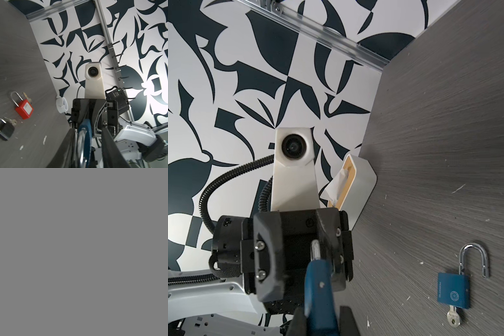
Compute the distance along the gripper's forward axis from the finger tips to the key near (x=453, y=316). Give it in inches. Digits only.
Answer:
4.1
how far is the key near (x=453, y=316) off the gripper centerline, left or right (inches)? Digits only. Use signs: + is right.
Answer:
6.2
